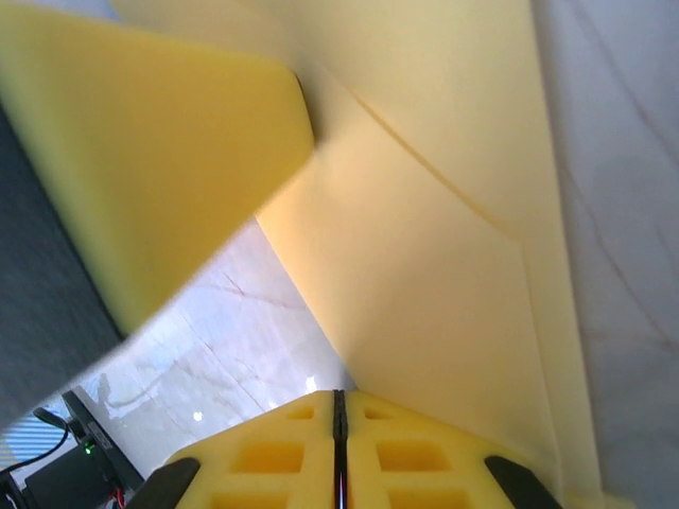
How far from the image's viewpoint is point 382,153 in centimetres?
6.2

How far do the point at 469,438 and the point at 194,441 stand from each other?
0.541 ft

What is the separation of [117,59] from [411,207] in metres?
0.041

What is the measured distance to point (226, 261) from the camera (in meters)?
0.107

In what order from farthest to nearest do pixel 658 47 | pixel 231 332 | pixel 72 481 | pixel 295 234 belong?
pixel 72 481, pixel 231 332, pixel 295 234, pixel 658 47

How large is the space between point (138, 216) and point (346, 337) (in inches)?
2.08

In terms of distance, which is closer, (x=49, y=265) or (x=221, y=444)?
(x=49, y=265)

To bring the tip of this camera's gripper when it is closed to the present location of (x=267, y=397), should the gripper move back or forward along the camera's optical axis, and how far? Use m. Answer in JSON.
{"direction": "forward", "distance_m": 0.029}

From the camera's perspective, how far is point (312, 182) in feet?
0.245

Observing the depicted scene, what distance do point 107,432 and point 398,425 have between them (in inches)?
16.03

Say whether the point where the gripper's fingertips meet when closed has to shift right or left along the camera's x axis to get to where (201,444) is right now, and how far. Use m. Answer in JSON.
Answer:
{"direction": "left", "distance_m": 0.023}

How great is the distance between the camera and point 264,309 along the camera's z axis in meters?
0.103

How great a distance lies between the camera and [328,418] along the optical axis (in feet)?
0.246

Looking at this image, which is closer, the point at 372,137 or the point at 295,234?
the point at 372,137

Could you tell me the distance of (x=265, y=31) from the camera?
2.69 inches

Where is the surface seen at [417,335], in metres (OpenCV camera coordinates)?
(0.014, 0.014, 0.072)

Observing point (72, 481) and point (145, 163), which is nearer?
point (145, 163)

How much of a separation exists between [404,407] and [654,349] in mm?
45

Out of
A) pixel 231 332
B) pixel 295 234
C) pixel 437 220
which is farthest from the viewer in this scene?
pixel 231 332

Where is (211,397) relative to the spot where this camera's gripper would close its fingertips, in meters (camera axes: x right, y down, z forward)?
(-0.047, 0.018, 0.062)

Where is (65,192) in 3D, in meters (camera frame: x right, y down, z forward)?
(-0.025, -0.006, 0.038)

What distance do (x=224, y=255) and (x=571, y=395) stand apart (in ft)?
0.266

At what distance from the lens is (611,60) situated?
4.0 centimetres

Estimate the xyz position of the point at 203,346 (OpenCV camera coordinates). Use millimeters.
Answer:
(-44, 31, 141)

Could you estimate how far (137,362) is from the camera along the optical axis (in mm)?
209

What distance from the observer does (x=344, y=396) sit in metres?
0.085

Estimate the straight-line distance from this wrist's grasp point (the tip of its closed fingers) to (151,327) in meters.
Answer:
0.110
